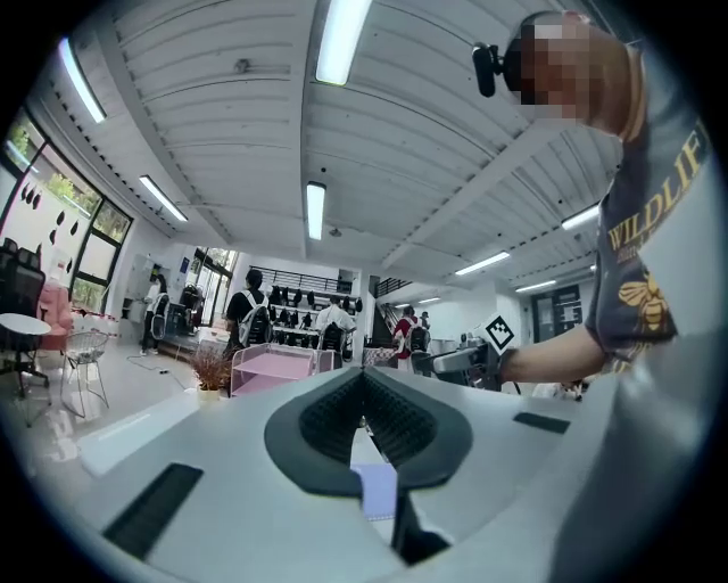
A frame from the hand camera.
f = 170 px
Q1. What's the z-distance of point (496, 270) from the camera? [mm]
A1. 3919mm.

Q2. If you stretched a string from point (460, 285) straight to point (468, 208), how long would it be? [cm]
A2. 348cm.

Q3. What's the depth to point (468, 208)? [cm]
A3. 210cm.

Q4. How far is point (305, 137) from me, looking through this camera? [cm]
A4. 131cm.

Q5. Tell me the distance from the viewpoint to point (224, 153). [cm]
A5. 138cm.

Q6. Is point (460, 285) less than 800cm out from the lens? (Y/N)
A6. Y.

